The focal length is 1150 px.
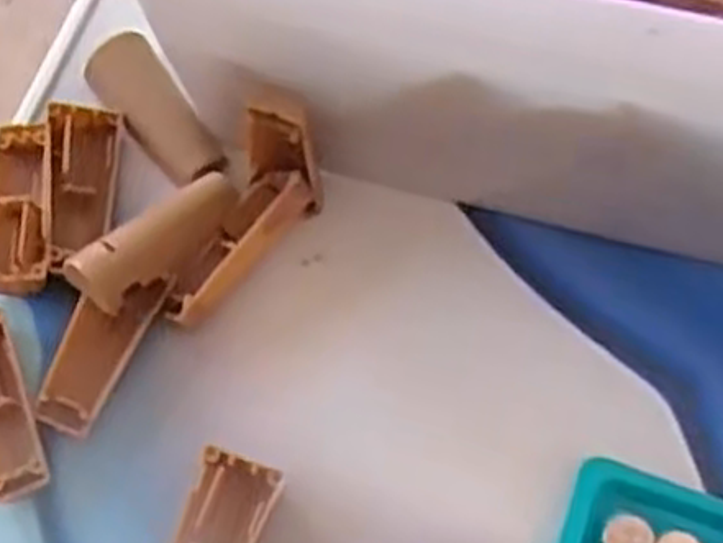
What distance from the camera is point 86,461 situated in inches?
11.54

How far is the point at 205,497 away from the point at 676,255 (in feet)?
0.454

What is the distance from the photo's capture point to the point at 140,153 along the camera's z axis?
328 millimetres

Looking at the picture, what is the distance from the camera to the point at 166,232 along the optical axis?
302 millimetres

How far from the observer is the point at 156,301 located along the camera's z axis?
0.989 feet

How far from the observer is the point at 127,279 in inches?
11.67

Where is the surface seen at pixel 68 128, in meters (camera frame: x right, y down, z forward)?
(-0.082, -0.040, 0.319)

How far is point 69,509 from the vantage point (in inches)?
11.40

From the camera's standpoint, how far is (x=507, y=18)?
226 mm

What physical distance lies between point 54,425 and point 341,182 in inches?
4.05

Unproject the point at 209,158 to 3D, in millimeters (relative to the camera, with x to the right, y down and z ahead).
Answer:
(-43, -32, 324)

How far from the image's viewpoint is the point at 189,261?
305 millimetres

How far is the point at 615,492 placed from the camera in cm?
28.5

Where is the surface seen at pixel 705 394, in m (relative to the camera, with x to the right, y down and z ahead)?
(0.085, 0.032, 0.305)
